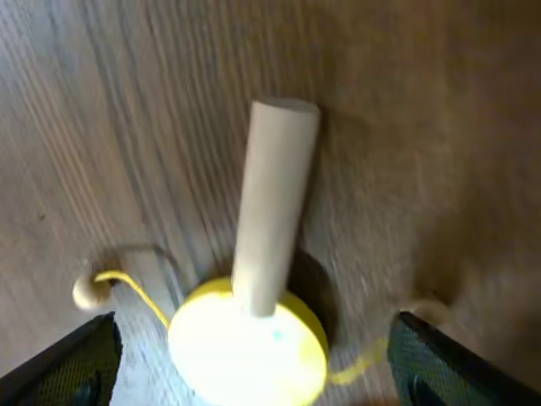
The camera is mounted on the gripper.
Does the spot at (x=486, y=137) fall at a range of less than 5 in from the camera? Yes.
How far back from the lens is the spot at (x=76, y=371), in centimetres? 7 cm.
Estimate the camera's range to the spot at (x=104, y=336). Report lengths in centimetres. 9 cm.
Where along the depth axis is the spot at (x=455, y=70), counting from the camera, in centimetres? 9 cm.
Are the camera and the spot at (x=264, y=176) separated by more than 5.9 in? No.
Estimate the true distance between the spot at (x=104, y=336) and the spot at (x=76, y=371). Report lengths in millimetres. 13 mm.
